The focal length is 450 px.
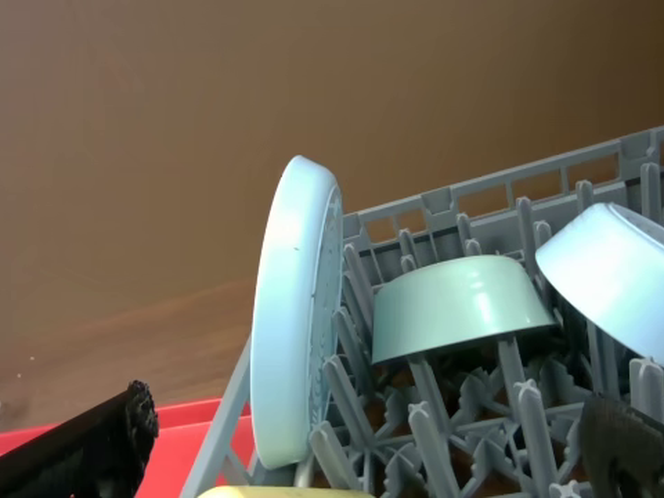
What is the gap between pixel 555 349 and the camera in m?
0.310

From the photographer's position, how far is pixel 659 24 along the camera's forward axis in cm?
48.3

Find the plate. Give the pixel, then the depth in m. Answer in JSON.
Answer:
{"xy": [296, 305], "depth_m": 0.211}

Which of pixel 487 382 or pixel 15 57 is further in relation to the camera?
pixel 15 57

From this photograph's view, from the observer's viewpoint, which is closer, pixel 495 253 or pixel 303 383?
pixel 303 383

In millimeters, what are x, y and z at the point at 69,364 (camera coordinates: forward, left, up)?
(632, 353, -156)

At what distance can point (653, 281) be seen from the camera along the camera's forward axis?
0.207 meters

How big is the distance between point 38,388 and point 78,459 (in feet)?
2.109

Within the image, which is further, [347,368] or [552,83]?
[552,83]

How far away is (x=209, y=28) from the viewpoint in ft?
1.793

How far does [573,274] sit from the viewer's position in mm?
235

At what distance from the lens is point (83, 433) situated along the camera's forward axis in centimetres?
7.5

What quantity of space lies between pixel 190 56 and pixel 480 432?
526 millimetres

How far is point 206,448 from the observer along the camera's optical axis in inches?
9.19

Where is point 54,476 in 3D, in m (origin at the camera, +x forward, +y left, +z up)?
(0.069, 0.040, -0.033)

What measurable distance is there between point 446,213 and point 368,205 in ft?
0.625

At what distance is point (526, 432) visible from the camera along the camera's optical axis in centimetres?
21.6

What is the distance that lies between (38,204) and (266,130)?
0.356 m
